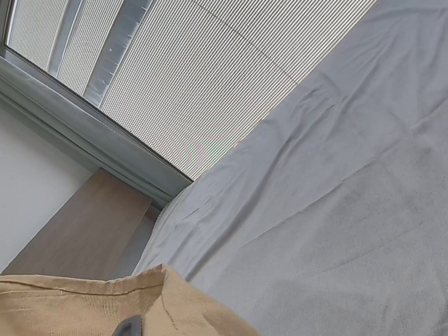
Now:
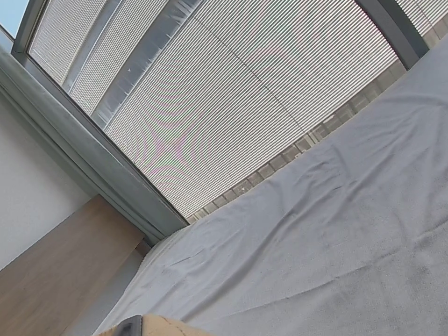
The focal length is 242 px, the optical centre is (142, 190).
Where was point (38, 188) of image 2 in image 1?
[40, 172]
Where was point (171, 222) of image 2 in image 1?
[177, 183]
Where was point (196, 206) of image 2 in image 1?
[200, 166]
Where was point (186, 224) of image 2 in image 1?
[191, 181]
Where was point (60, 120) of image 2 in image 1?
[49, 102]
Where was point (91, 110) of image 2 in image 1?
[81, 90]
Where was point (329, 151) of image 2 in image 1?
[318, 79]
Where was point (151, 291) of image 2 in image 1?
[166, 248]
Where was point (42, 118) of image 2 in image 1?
[31, 103]
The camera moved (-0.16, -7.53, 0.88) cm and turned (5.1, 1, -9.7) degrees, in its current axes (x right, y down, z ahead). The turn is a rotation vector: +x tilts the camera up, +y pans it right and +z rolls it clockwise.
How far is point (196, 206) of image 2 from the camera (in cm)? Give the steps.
Match in image 1: (200, 166)
Lens distortion: small
With the camera's turn undone = (200, 166) rotated by (-5.1, -1, 9.7) degrees = (197, 197)
Shift in y = 197 − 206 = -9 px, too small to triangulate
Depth by eye ≈ 135.2 cm
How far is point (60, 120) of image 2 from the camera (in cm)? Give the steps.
Match in image 1: (49, 102)
Lens distortion: too large to triangulate
Depth by eye ≈ 132.8 cm
